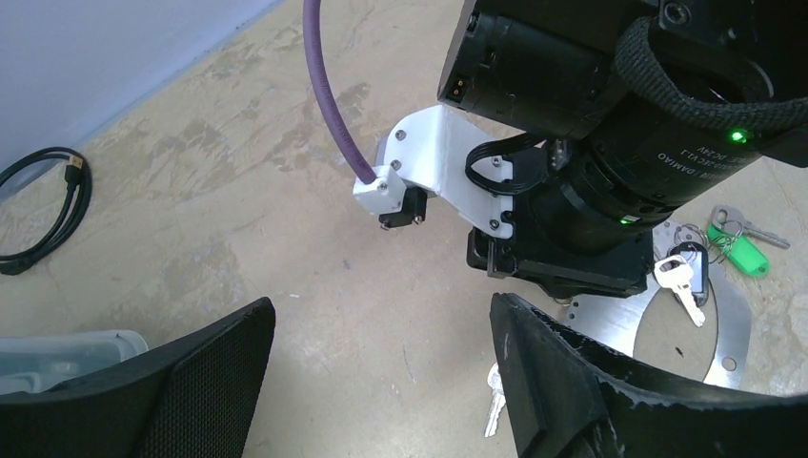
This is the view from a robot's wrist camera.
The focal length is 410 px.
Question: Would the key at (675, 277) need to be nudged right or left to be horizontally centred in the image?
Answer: Left.

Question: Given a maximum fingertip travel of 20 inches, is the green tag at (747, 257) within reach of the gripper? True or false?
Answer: True.

